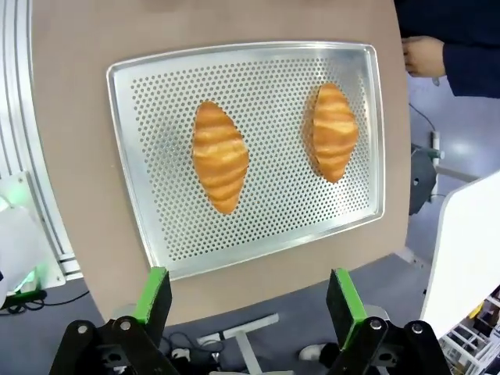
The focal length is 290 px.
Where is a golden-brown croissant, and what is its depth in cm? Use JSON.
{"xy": [219, 150], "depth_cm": 33.3}
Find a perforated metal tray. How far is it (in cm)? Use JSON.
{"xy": [264, 83], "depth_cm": 37.3}
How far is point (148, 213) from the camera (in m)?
0.37
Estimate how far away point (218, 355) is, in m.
1.55
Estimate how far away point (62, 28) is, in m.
0.27
